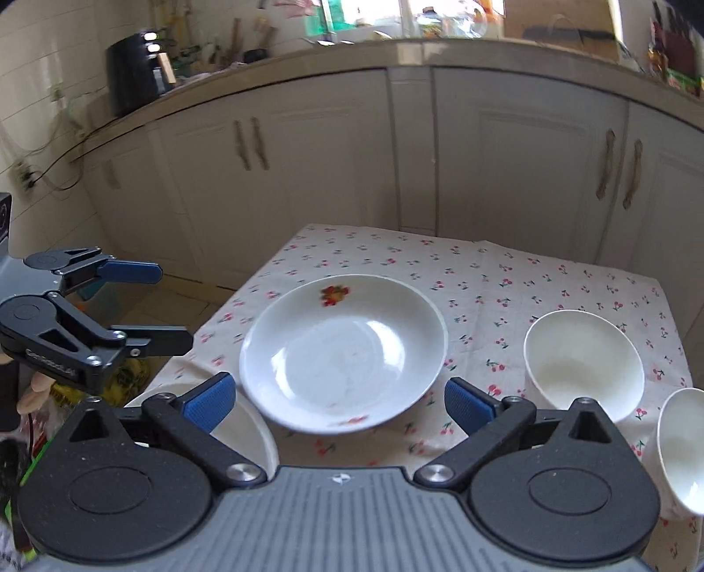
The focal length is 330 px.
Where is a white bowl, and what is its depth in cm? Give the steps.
Pixel: (338, 362)
Edges: (242, 383), (444, 324)
Span in pixels = sqrt((444 - 242)**2 + (383 - 324)**2) = 210 px
Physical span ~ 17.8 cm
Depth = focal length * physical span / span in pixels = 330 * 17.8 / 210 = 28.0 cm
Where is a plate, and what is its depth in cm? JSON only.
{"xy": [243, 430], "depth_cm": 22.5}
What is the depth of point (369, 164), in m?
0.657
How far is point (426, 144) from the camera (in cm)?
57.7
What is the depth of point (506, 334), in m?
0.291
